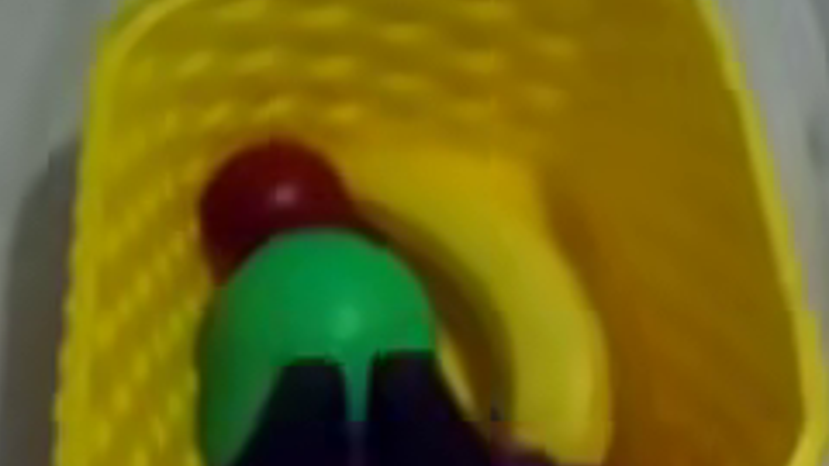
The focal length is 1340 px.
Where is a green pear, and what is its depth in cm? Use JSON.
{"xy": [305, 305], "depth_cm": 39.1}
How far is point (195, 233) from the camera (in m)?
0.440
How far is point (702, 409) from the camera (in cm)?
36.6
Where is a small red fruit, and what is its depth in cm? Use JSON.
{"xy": [271, 198], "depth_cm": 43.6}
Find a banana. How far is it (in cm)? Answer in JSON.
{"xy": [530, 305], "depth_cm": 41.3}
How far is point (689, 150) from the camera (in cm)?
40.2
